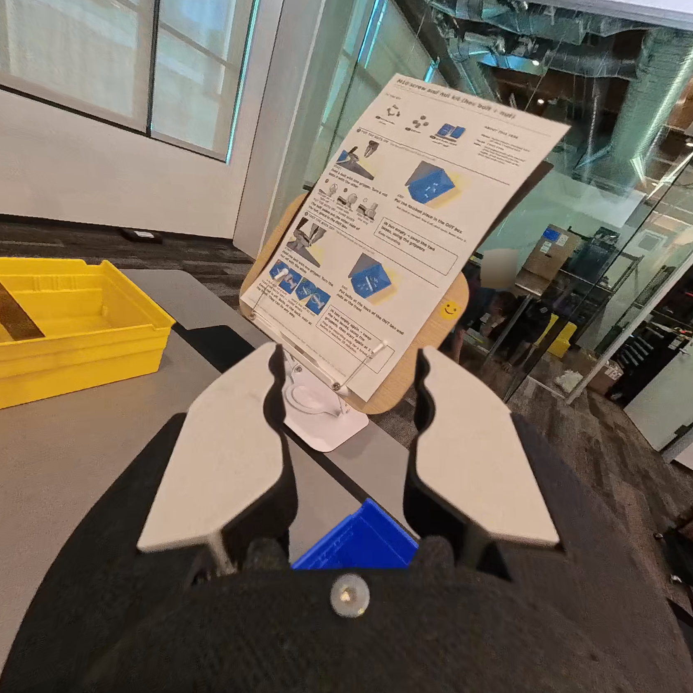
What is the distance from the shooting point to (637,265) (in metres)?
3.66

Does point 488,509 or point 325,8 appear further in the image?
point 325,8

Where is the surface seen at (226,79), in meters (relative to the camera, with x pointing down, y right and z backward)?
(-2.219, -0.995, -2.929)

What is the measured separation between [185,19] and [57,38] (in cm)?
86.7

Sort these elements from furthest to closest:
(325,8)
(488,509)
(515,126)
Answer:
(325,8), (515,126), (488,509)

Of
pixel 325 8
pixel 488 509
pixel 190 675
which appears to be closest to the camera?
pixel 190 675

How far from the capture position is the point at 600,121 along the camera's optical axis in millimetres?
4412

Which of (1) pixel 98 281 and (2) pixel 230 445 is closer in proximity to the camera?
(2) pixel 230 445

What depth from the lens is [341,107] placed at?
4.02 metres

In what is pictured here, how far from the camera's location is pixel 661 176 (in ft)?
13.92

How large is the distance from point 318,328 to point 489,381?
9.896 ft

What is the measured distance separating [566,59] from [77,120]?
418.7cm

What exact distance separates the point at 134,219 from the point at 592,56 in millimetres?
4344

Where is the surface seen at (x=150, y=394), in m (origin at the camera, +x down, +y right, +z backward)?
(0.075, -0.297, -0.509)

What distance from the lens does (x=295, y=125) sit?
3.29 meters

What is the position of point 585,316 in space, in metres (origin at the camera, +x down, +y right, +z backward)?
(-0.402, 3.347, -4.588)

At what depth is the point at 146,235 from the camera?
9.274ft

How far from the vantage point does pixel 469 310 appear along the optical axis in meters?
4.07

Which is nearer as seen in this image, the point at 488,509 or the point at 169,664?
the point at 169,664

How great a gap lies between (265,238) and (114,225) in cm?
139.6

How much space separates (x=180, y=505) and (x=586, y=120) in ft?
20.77

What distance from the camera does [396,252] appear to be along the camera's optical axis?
1.538ft

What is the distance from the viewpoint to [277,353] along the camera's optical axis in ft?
0.40
